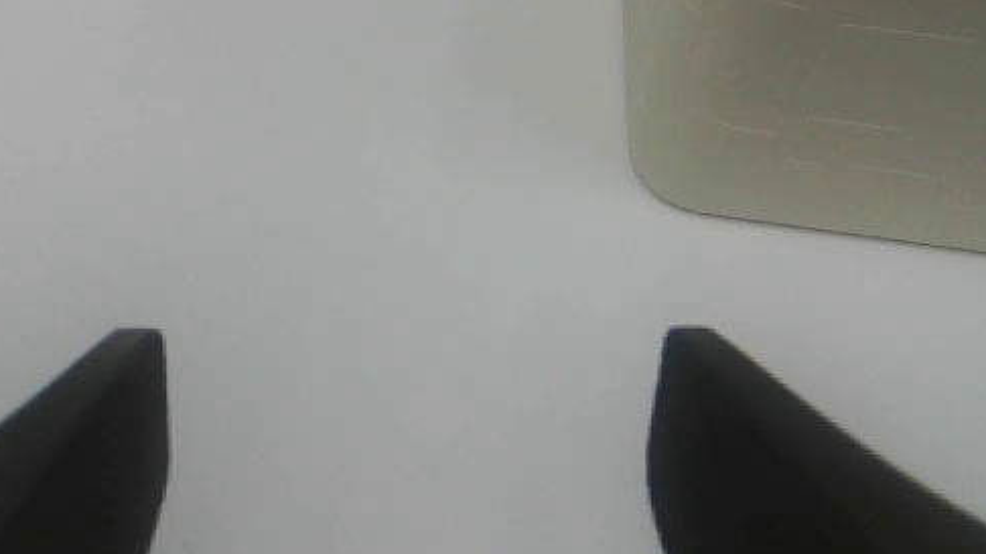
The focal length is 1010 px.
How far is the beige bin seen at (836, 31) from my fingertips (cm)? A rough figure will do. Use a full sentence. The Euclidean distance from the gripper fingertips to the beige bin seen at (836, 31) is 29 cm.
